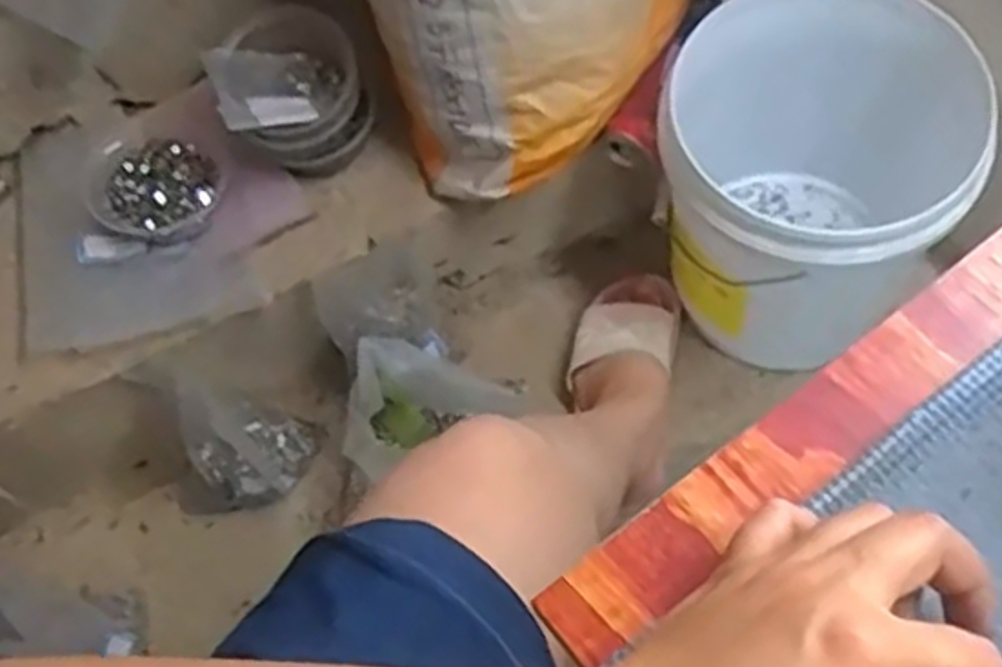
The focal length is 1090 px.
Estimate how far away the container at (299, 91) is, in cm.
92.8
